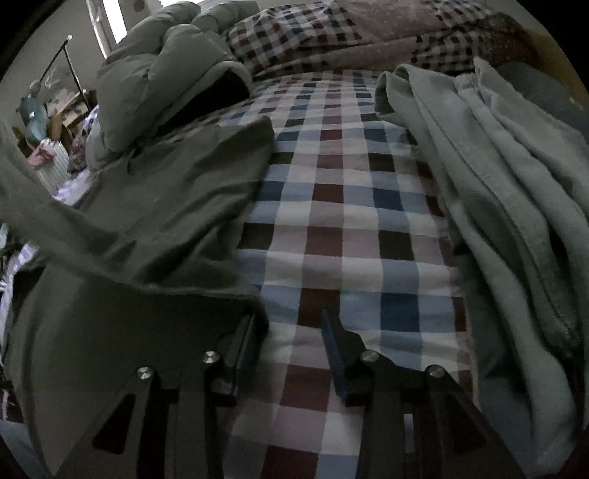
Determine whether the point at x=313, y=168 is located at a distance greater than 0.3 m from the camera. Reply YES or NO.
NO

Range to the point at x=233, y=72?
0.308 m

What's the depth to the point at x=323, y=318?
0.114 m

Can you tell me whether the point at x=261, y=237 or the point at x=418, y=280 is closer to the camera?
The point at x=418, y=280

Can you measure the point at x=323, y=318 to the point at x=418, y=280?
0.067 m

